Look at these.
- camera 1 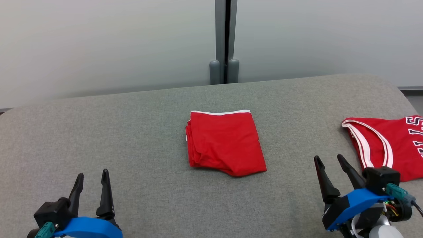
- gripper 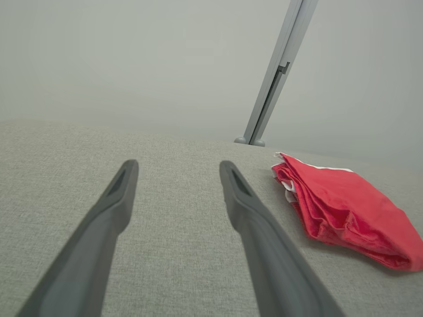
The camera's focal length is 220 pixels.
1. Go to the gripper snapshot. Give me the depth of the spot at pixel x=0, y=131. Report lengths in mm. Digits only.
323
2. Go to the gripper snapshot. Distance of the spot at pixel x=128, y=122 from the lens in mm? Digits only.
694
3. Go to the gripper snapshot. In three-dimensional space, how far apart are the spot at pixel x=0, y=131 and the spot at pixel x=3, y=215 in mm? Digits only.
223
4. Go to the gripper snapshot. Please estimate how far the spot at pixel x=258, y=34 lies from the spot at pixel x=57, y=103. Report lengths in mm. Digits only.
646
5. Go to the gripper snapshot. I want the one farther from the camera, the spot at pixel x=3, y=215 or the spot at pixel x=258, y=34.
spot at pixel x=258, y=34
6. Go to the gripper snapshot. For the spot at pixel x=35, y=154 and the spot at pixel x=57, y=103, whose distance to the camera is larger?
spot at pixel x=57, y=103
